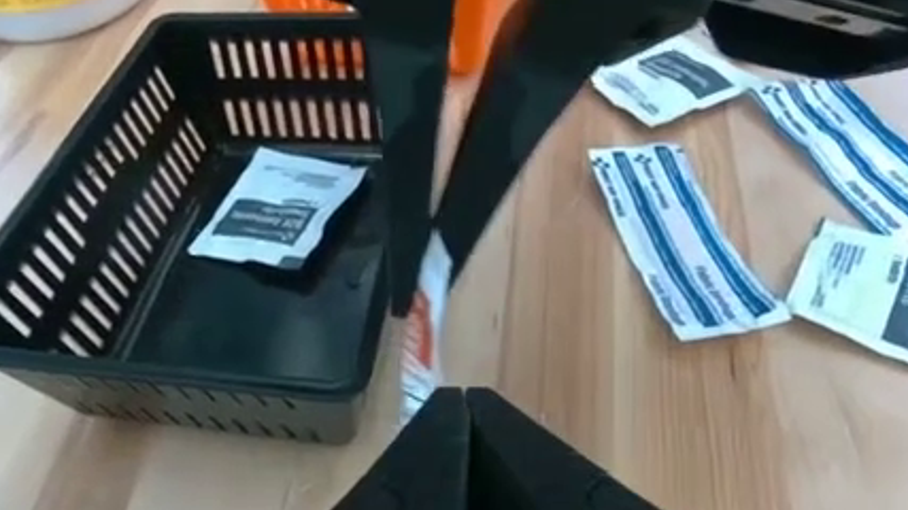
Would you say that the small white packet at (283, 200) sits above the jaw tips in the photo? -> yes
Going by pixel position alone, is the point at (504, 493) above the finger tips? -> no
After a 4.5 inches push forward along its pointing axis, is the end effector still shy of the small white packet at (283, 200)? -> yes
